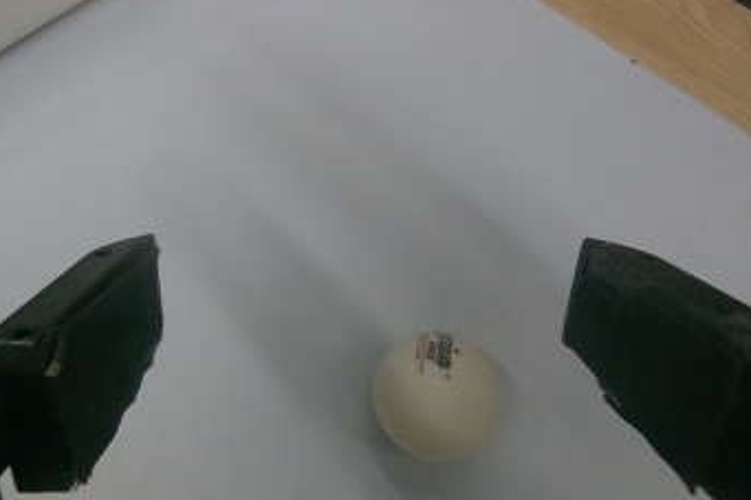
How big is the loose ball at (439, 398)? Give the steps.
True size: about 3.8 cm
Edge pixels: (379, 368), (495, 426)
Size in pixels = sqrt((495 - 379)^2 + (426 - 368)^2) = 130 px
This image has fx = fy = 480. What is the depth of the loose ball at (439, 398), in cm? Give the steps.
Depth = focal length * true size / size in pixels = 480 * 3.8 / 130 = 14.0 cm
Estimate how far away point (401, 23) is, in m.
0.244
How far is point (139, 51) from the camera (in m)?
0.240
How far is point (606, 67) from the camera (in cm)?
23.0
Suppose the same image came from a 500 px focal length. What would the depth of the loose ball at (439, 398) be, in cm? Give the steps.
Depth = focal length * true size / size in pixels = 500 * 3.8 / 130 = 14.6 cm
